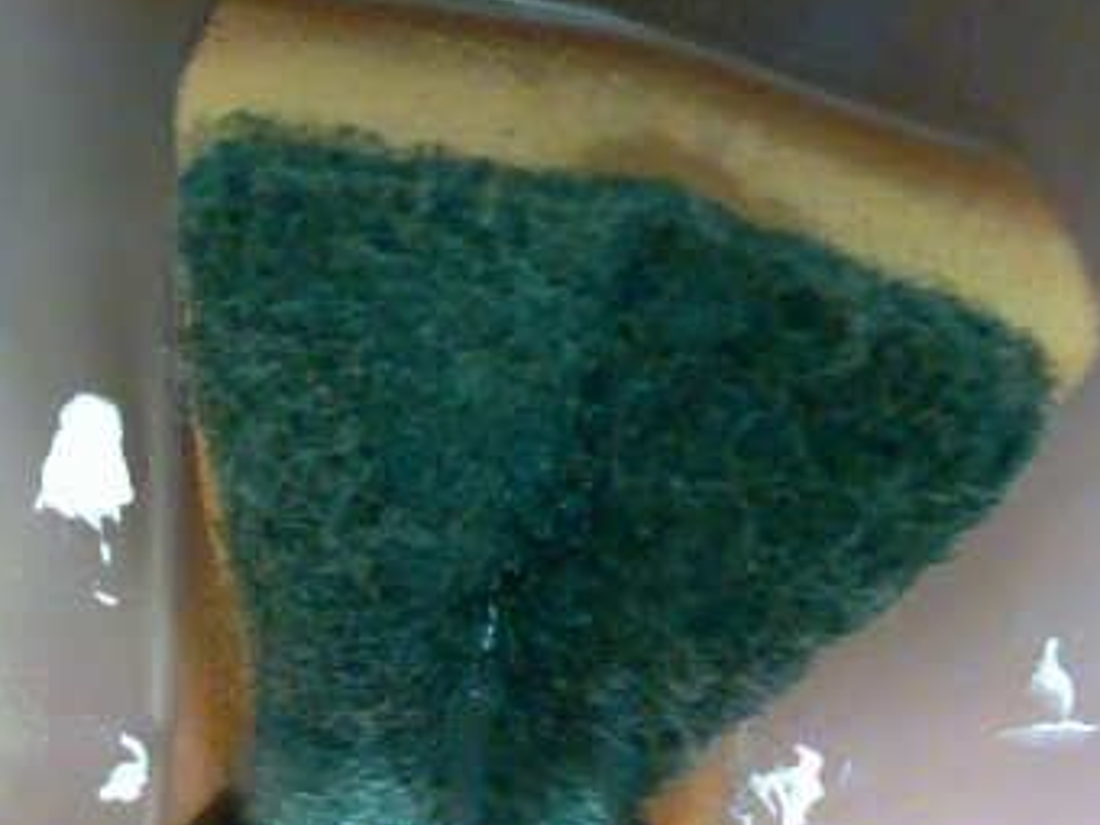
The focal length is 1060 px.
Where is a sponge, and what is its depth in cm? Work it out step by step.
Location: (609, 435)
Endpoints: (218, 520), (975, 520)
Span in pixels = 975 - 218 = 757 px
Actual span: about 5.1 cm
Distance = focal length * actual span / span in pixels = 1060 * 5.1 / 757 = 7.1 cm
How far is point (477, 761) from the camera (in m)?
0.079
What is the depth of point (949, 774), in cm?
9.8
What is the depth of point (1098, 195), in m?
0.072
